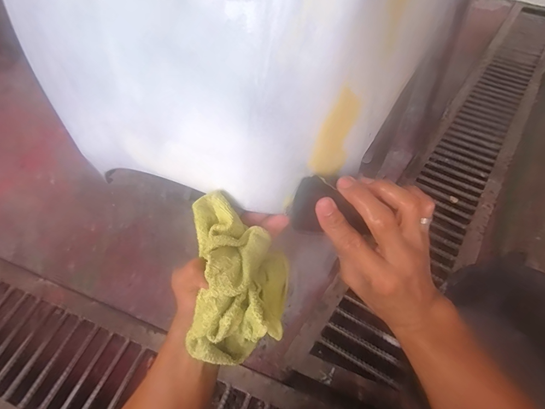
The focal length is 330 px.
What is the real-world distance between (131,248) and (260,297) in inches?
33.69

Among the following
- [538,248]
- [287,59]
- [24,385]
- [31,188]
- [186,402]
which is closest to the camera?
[287,59]

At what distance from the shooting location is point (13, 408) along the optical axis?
0.78 m

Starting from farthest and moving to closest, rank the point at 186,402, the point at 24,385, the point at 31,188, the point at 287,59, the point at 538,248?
the point at 31,188
the point at 538,248
the point at 24,385
the point at 186,402
the point at 287,59

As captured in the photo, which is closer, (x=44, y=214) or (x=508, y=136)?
(x=44, y=214)

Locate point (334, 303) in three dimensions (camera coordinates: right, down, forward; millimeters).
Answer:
(169, 270, 888)

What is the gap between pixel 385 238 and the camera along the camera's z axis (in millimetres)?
263

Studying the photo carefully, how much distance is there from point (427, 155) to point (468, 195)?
22.6 cm

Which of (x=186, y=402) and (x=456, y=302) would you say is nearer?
(x=186, y=402)

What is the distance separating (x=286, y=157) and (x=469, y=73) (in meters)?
1.86

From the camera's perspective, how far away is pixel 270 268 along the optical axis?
1.003ft

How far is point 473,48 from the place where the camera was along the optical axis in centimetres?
184.9

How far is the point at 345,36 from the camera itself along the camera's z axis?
22.1 cm

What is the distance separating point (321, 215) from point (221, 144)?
0.10 meters

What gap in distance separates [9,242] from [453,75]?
200.4cm

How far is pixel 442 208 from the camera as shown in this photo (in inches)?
44.81

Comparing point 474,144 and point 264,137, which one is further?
point 474,144

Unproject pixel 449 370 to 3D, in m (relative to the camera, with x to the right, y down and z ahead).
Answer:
(0.153, 0.144, 0.283)

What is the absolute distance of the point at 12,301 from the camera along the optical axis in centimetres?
95.0

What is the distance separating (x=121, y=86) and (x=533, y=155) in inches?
60.03

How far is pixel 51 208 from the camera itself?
1.12 metres

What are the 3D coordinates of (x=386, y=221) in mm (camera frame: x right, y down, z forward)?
(90, 13, 258)

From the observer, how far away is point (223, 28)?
23.5 centimetres
